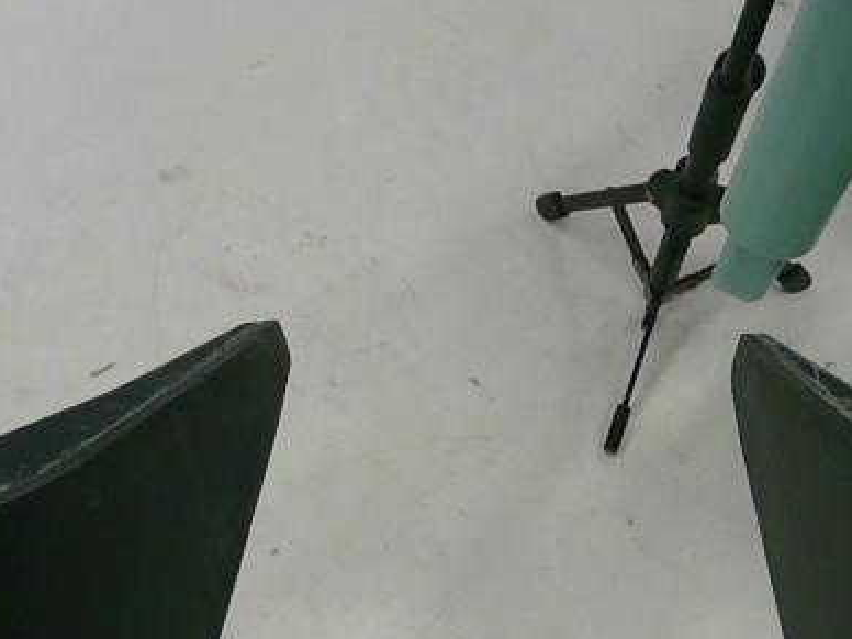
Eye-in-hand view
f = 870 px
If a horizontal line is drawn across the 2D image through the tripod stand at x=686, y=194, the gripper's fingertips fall below it.
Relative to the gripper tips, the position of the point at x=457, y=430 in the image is lower.
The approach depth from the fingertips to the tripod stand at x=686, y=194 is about 188mm.
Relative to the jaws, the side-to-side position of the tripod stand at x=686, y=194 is 71mm right.
